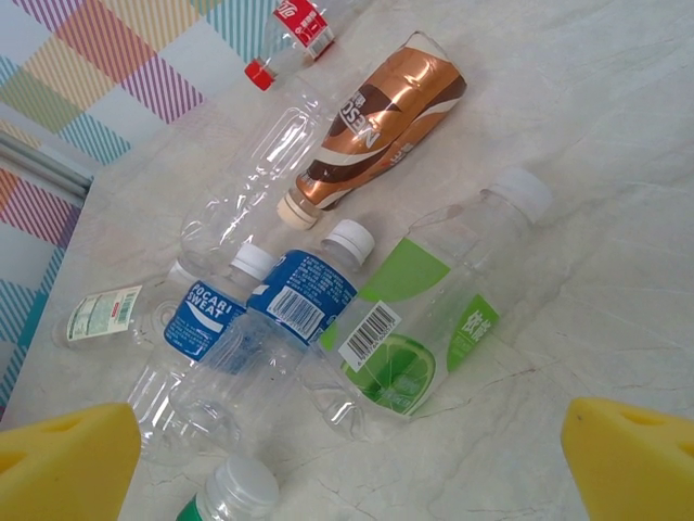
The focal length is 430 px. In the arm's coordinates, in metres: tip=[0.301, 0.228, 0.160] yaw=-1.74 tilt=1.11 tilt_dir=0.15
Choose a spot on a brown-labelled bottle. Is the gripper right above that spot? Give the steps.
Brown-labelled bottle: at (374, 136)
Going straight down, the gripper lands at: (520, 476)
Error right in the image ≈ -0.039 m
Error up in the image ≈ 0.206 m
Image right, in the arm's axes = (cos(yaw), sin(yaw)) = (cos(-1.74), sin(-1.74)) = (-0.168, -0.986)
Image up, in the arm's axes = (-sin(yaw), cos(yaw)) = (0.986, -0.168)
Move = error right * image right + error up * image up = -0.039 * (-0.168, -0.986) + 0.206 * (0.986, -0.168) = (0.210, 0.004) m
New position = tip + move = (0.301, 0.228) + (0.210, 0.004) = (0.511, 0.232) m
Length of the move = sqrt(0.210^2 + 0.004^2) = 0.210 m
Lined up (within 0.02 m)? 0.210 >= 0.02, so no
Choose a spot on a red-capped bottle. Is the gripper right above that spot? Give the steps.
Red-capped bottle: at (286, 39)
Going straight down, the gripper lands at: (520, 476)
Error right in the image ≈ -0.129 m
Error up in the image ≈ 0.400 m
Image right, in the arm's axes = (cos(yaw), sin(yaw)) = (cos(-1.74), sin(-1.74)) = (-0.168, -0.986)
Image up, in the arm's axes = (-sin(yaw), cos(yaw)) = (0.986, -0.168)
Move = error right * image right + error up * image up = -0.129 * (-0.168, -0.986) + 0.400 * (0.986, -0.168) = (0.416, 0.060) m
New position = tip + move = (0.301, 0.228) + (0.416, 0.060) = (0.717, 0.288) m
Length of the move = sqrt(0.416^2 + 0.060^2) = 0.420 m
Lined up (within 0.02 m)? 0.420 >= 0.02, so no
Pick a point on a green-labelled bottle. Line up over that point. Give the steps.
Green-labelled bottle: at (418, 332)
Going straight down, the gripper lands at: (520, 476)
Error right in the image ≈ -0.021 m
Error up in the image ≈ 0.057 m
Image right, in the arm's axes = (cos(yaw), sin(yaw)) = (cos(-1.74), sin(-1.74)) = (-0.168, -0.986)
Image up, in the arm's axes = (-sin(yaw), cos(yaw)) = (0.986, -0.168)
Move = error right * image right + error up * image up = -0.021 * (-0.168, -0.986) + 0.057 * (0.986, -0.168) = (0.060, 0.011) m
New position = tip + move = (0.301, 0.228) + (0.060, 0.011) = (0.361, 0.239) m
Length of the move = sqrt(0.060^2 + 0.011^2) = 0.061 m
Already lined up (within 0.02 m)? 0.061 >= 0.02, so no
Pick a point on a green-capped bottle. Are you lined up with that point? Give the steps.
Green-capped bottle: at (233, 495)
Going straight down, the gripper lands at: (520, 476)
Error right in the image ≈ -0.145 m
Error up in the image ≈ -0.006 m
Image right, in the arm's axes = (cos(yaw), sin(yaw)) = (cos(-1.74), sin(-1.74)) = (-0.168, -0.986)
Image up, in the arm's axes = (-sin(yaw), cos(yaw)) = (0.986, -0.168)
Move = error right * image right + error up * image up = -0.145 * (-0.168, -0.986) + (-0.006) * (0.986, -0.168) = (0.018, 0.144) m
New position = tip + move = (0.301, 0.228) + (0.018, 0.144) = (0.319, 0.372) m
Length of the move = sqrt(0.018^2 + 0.144^2) = 0.145 m
Lined up (within 0.02 m)? 0.145 >= 0.02, so no
